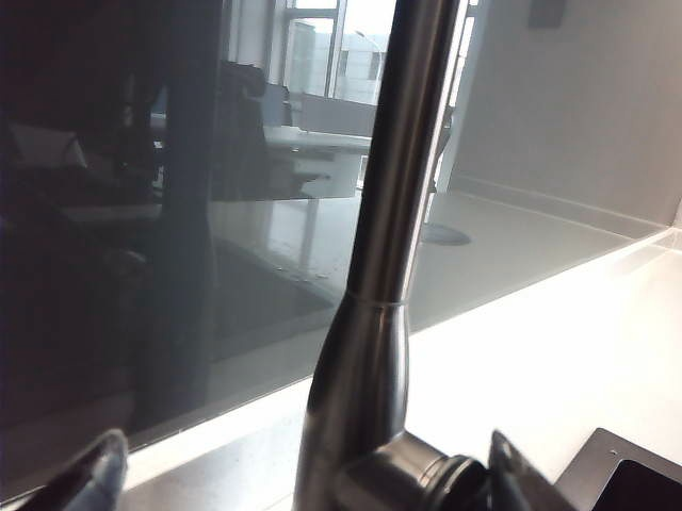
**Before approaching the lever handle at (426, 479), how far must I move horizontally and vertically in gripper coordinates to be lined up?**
right by 0.035 metres / down by 0.070 metres

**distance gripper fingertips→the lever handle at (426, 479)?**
roughly 0.090 metres

